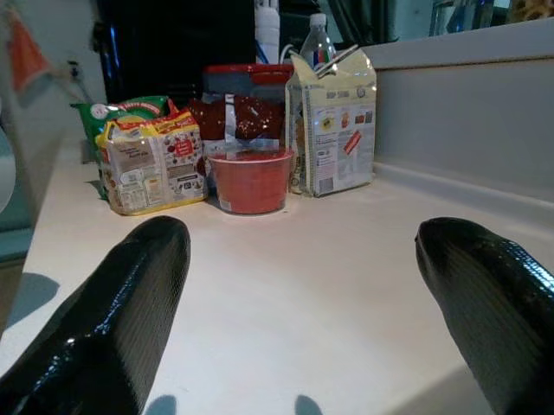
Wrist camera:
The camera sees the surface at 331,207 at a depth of 52.8 centimetres.
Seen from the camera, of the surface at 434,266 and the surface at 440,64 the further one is the surface at 440,64.
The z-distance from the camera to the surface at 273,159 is 48.2 centimetres.
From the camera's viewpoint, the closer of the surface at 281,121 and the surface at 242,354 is the surface at 242,354.
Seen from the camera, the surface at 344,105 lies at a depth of 54.7 centimetres.
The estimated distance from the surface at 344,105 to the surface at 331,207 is 16.2 centimetres.
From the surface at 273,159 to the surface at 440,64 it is 27.5 centimetres.
